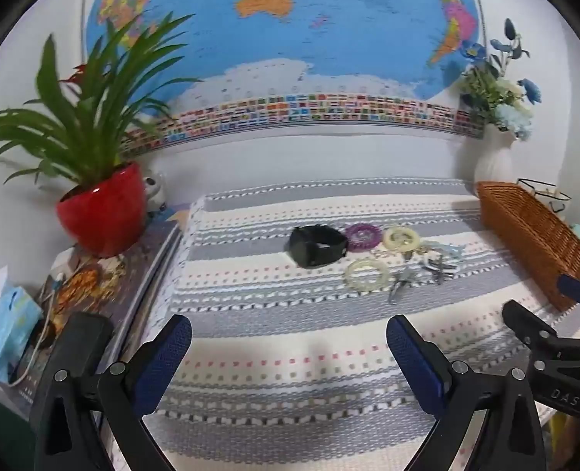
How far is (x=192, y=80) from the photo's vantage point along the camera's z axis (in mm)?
337

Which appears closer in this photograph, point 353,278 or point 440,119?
point 353,278

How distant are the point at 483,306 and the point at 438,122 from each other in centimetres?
38.3

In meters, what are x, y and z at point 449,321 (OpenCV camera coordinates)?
(0.169, 0.089, 0.198)

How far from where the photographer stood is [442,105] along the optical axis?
36.5 cm

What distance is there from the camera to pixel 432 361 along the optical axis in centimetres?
6.4

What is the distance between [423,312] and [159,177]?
0.507 meters

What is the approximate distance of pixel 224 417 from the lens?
14.8 cm

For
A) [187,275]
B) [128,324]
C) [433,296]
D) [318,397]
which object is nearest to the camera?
[318,397]

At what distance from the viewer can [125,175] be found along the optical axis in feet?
0.878

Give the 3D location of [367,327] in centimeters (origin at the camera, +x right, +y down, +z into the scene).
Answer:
(7.5, 9.0, 21.1)

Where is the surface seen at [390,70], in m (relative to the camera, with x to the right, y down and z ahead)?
(0.185, -0.310, 0.335)

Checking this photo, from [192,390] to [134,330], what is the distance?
101mm

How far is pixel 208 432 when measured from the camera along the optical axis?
0.444ft

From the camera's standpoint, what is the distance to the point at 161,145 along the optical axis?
40.3 cm

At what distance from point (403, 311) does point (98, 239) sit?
0.406 m

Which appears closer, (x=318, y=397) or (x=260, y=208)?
(x=318, y=397)

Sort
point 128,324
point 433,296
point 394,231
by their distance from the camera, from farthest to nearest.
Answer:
point 394,231 → point 433,296 → point 128,324

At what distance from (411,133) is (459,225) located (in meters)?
0.210

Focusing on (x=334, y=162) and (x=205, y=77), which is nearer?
(x=205, y=77)

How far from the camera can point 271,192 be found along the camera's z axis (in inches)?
16.97

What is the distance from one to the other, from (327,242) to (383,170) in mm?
257

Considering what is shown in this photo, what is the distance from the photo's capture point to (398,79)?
1.125 feet
